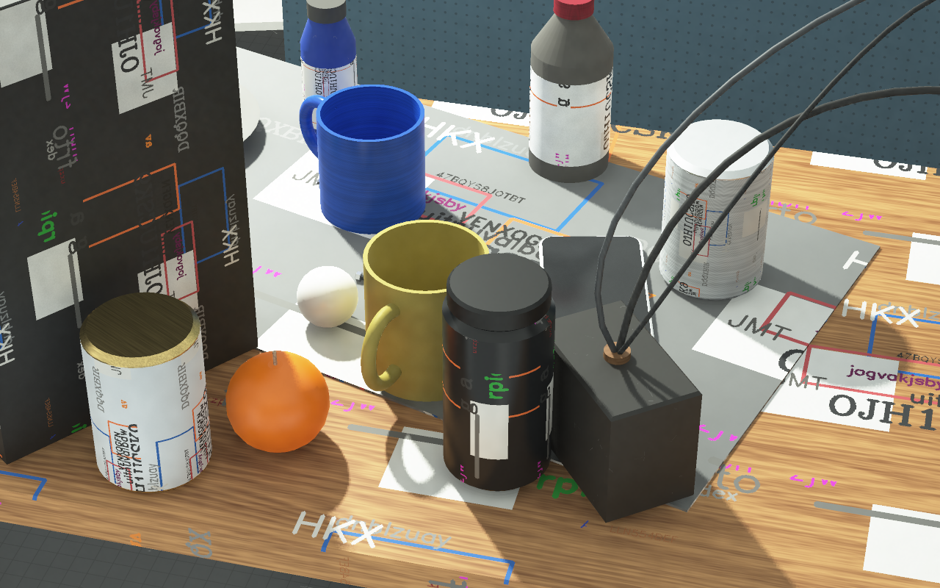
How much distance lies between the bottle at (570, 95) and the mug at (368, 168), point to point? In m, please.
0.17 m

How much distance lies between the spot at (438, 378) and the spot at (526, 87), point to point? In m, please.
0.69 m

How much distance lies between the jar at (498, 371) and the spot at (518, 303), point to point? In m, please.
0.05 m

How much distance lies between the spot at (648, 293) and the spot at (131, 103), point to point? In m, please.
0.42 m

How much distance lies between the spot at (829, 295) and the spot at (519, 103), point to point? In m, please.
0.61 m

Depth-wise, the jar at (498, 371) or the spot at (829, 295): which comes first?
the jar at (498, 371)

